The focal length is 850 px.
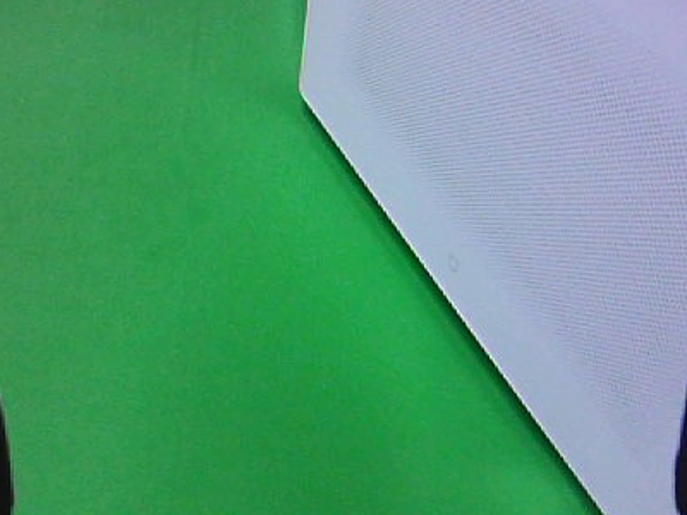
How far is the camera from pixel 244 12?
599mm

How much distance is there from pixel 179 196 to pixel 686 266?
0.981 feet

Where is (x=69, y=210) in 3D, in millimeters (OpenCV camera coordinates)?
(-151, -26, 470)

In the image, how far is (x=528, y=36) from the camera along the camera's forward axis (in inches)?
11.55

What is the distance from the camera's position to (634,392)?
1.011 feet

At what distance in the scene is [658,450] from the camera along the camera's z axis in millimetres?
308

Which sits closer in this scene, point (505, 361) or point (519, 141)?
point (519, 141)

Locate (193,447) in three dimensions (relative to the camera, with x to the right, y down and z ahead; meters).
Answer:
(-0.067, 0.085, 0.384)

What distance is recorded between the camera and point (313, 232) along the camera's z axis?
470 mm

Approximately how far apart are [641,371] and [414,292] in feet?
0.535

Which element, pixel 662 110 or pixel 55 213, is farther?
pixel 55 213

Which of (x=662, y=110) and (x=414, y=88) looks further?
(x=414, y=88)

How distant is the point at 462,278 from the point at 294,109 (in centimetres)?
19.2

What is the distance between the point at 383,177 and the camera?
44.3 cm

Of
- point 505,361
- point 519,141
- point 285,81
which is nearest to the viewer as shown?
point 519,141

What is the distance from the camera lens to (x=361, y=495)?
375 millimetres

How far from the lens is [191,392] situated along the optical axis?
0.402 meters

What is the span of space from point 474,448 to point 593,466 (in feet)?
0.189

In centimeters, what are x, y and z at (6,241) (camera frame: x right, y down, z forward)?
(-17.9, -0.9, 45.3)

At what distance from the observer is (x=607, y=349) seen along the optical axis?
0.314 metres

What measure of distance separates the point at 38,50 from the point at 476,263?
13.48 inches

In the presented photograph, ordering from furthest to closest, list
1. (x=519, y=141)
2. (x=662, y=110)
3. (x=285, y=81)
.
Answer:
(x=285, y=81) > (x=519, y=141) > (x=662, y=110)

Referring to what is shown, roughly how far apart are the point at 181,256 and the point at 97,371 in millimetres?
78
